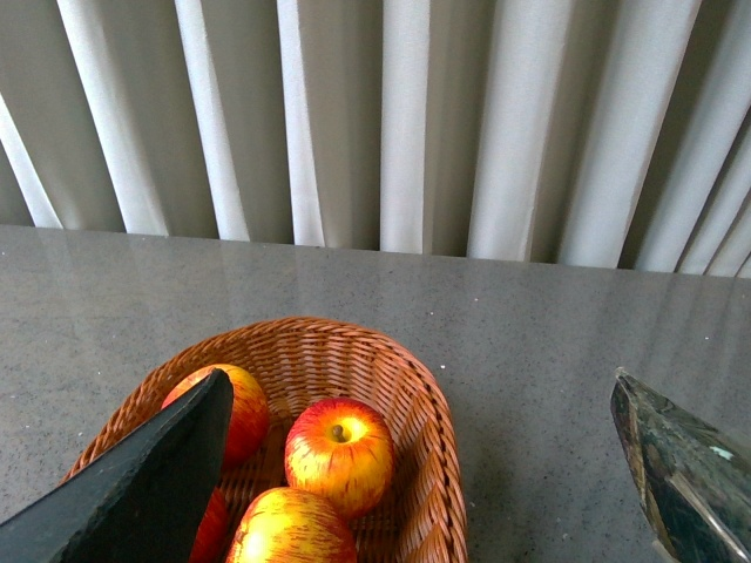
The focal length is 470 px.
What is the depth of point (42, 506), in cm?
6.3
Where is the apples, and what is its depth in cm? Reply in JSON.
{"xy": [338, 455], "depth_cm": 27.8}
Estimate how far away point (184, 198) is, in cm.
72.4
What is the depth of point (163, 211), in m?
0.71
